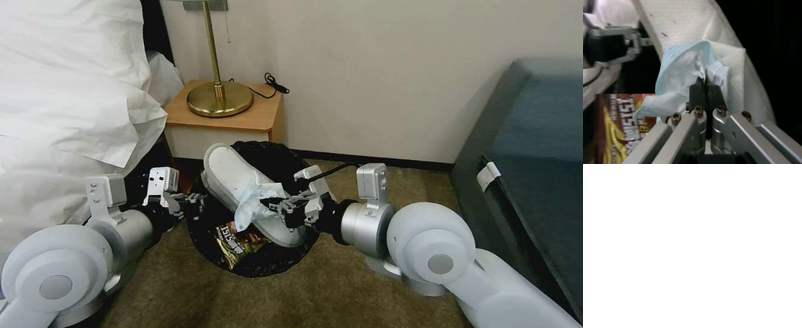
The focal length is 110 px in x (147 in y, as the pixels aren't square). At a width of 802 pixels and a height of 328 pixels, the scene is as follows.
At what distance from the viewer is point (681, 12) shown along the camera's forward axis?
0.168 m

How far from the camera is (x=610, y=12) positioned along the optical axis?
44.9 cm

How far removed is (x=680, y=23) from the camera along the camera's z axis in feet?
0.549

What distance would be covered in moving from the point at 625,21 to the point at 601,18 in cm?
8.4

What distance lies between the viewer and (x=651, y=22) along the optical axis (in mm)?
166

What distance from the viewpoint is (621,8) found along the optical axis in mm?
460

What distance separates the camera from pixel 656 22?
0.166 m

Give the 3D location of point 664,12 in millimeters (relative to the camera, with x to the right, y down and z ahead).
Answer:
(-42, -79, 166)

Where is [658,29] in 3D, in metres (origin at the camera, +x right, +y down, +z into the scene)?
(-0.051, -0.059, 0.166)

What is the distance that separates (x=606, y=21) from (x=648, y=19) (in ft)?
1.351

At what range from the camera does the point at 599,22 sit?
43.6 cm

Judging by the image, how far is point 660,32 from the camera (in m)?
0.166

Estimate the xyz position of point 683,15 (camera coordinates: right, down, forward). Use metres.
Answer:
(-0.014, -0.077, 0.168)

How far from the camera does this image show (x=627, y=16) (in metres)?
0.472

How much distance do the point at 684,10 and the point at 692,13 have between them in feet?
0.041
